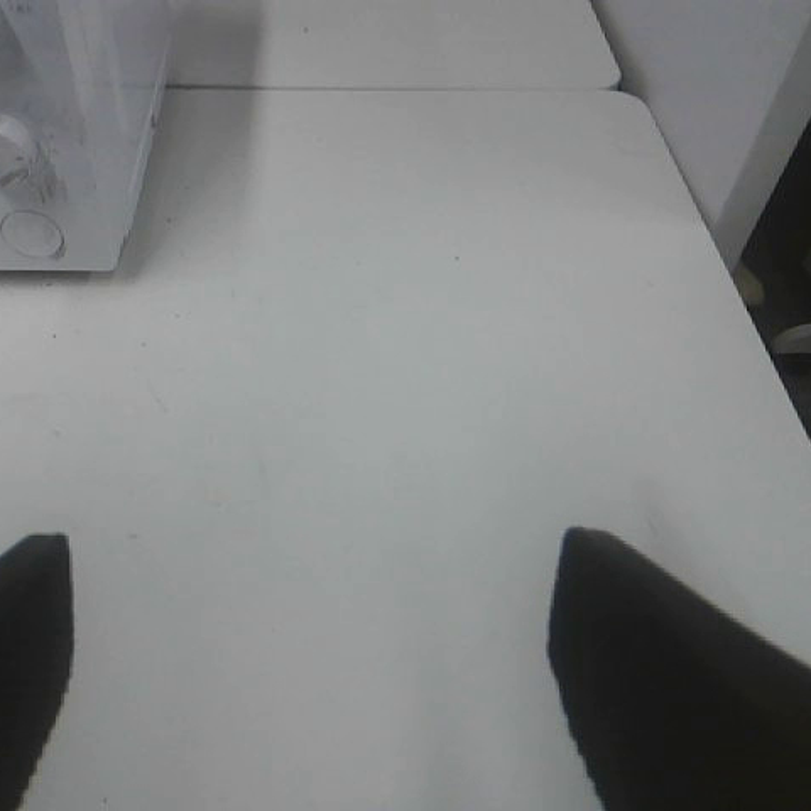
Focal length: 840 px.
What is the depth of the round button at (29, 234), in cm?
49.8
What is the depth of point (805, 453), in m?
0.465
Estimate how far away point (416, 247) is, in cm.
57.7
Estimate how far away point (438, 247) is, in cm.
57.8
